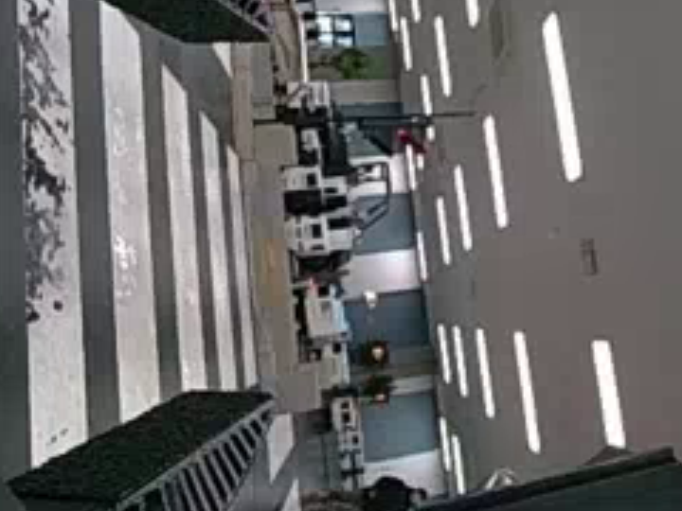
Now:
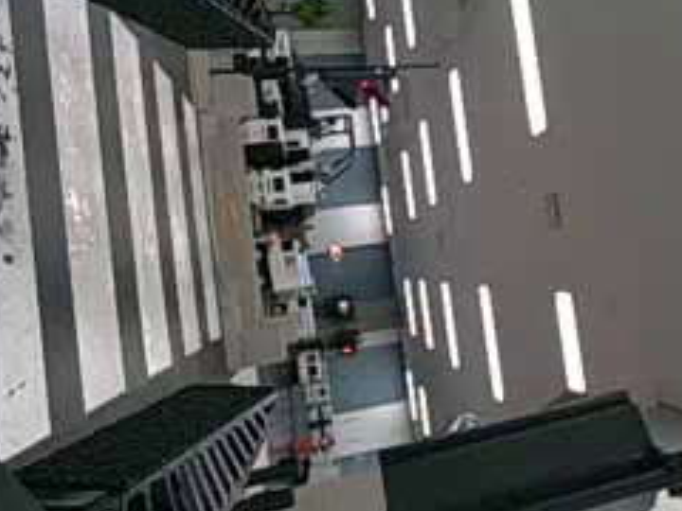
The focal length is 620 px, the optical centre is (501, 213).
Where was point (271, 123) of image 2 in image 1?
[310, 171]
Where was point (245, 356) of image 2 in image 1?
[281, 403]
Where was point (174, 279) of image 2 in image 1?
[214, 325]
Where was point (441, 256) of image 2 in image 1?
[475, 302]
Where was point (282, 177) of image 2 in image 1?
[320, 223]
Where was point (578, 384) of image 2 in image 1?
[617, 437]
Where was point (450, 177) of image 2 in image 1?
[485, 222]
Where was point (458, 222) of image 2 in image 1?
[493, 268]
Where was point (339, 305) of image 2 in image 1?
[373, 351]
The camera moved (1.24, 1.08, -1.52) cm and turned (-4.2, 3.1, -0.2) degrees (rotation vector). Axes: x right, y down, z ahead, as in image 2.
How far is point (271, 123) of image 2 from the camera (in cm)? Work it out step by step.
Match in image 1: (310, 171)
Lens distortion: small
Corrected for the turn = (310, 171) rotated by (4.2, -3.1, 0.2) degrees = (271, 123)
Shift in x = 271 - 271 = 0 px, too small to triangulate
Estimated depth ≈ 887.2 cm
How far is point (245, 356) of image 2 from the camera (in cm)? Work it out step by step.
Match in image 1: (281, 403)
Lens distortion: small
Corrected for the turn = (281, 403) rotated by (4.2, -3.1, 0.2) degrees = (247, 357)
Shift in x = 247 - 245 = 2 px, too small to triangulate
Estimated depth ≈ 615.7 cm
